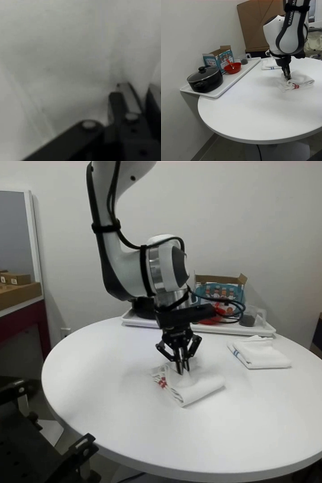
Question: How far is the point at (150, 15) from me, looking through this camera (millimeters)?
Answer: 154 mm

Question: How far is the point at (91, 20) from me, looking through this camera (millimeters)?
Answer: 160 mm

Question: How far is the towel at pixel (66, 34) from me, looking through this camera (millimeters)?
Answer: 163 mm

